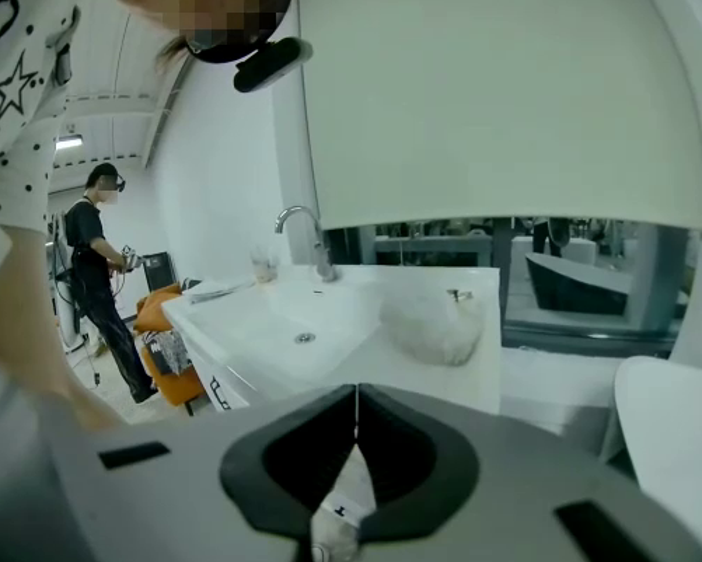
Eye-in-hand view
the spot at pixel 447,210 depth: 64.1 cm
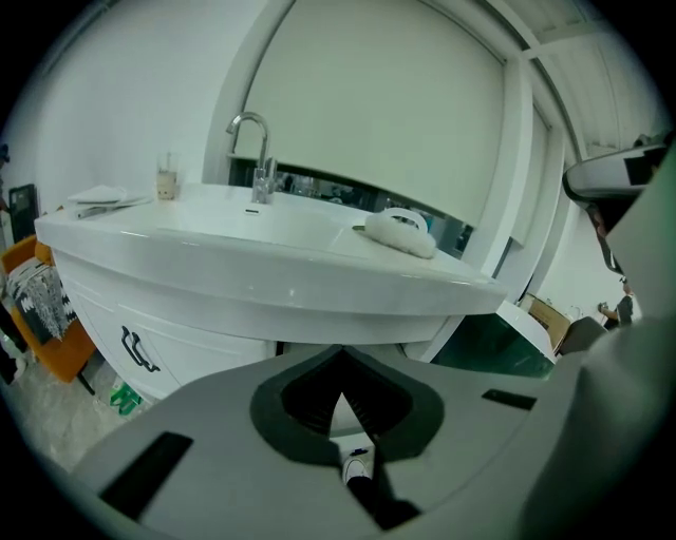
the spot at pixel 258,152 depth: 57.0 cm
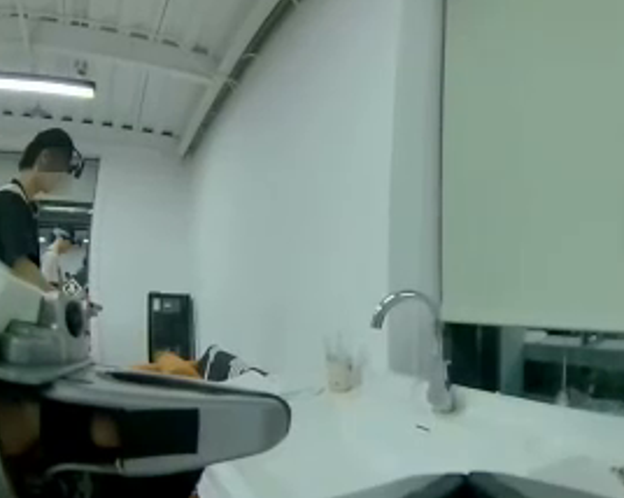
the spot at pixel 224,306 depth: 240.8 cm
